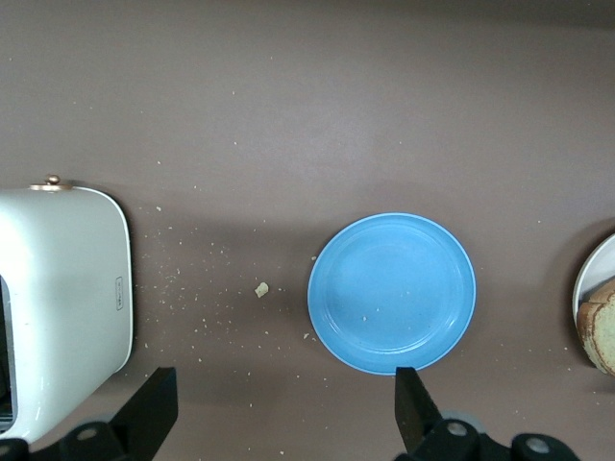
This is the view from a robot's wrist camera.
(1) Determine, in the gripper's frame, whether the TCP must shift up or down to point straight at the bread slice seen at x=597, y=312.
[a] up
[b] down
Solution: [b] down
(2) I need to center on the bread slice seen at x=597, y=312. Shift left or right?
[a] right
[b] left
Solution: [a] right
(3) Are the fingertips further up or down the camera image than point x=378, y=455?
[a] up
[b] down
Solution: [a] up
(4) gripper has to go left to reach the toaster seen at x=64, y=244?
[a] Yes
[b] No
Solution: [a] Yes
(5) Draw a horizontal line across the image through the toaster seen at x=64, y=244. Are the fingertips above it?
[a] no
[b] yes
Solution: [a] no
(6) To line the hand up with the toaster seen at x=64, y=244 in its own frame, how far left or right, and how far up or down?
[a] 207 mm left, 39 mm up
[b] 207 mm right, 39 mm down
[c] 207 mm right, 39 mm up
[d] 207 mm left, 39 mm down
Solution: [a] 207 mm left, 39 mm up
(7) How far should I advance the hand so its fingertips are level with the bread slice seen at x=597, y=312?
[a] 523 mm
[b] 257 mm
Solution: [b] 257 mm
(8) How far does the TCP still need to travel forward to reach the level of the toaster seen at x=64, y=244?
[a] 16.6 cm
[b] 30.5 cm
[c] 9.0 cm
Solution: [a] 16.6 cm
